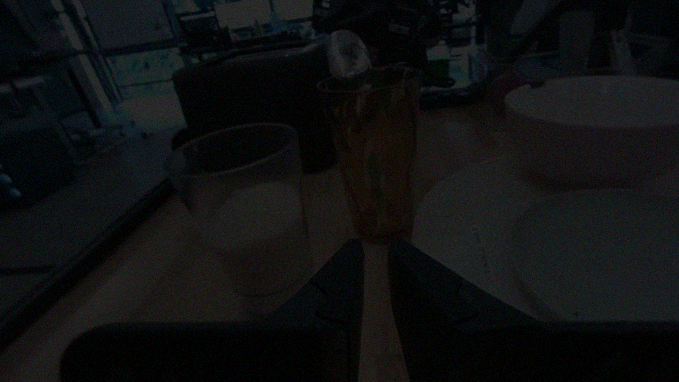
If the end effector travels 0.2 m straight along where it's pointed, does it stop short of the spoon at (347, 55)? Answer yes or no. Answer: Yes
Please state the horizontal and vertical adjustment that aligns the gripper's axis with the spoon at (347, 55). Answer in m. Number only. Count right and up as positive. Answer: (-0.007, 0.068)
